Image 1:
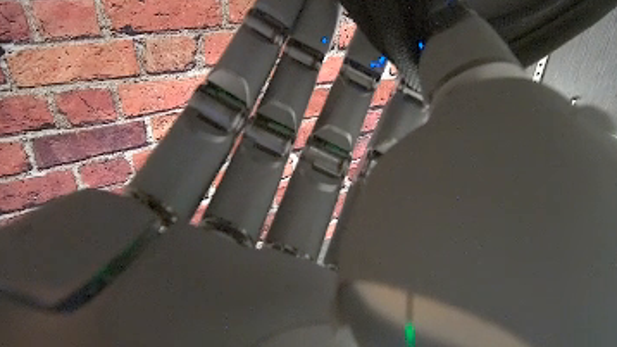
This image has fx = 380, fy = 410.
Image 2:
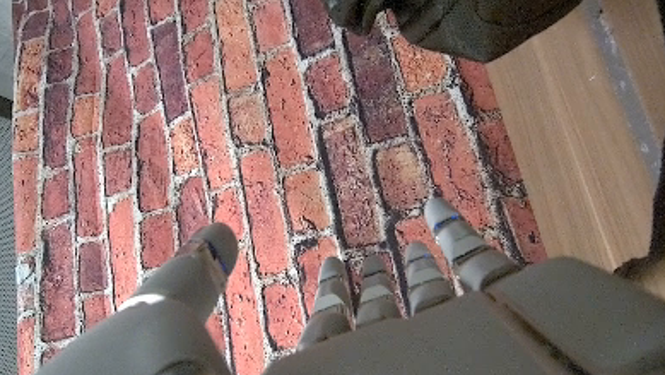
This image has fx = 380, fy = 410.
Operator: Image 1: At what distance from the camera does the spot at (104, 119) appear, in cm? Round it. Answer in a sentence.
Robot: The spot at (104, 119) is at a depth of 70 cm.
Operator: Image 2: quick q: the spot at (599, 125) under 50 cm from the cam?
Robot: yes
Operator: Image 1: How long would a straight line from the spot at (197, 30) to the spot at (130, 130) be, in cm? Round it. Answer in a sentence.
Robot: In the real scene, the spot at (197, 30) and the spot at (130, 130) are separated by 21 cm, point to point.
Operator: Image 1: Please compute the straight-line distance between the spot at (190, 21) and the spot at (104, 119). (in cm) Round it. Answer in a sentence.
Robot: In the real scene, the spot at (190, 21) and the spot at (104, 119) are separated by 23 cm, point to point.
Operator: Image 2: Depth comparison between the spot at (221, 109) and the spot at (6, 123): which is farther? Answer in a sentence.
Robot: Of the spot at (221, 109) and the spot at (6, 123), the more remote from the camera is the spot at (6, 123).
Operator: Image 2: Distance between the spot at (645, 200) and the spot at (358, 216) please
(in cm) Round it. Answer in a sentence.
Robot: Between the spot at (645, 200) and the spot at (358, 216), the distance is 32 cm.
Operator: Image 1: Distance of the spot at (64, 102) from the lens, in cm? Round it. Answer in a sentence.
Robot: The z-distance from the camera to the spot at (64, 102) is 67 cm.
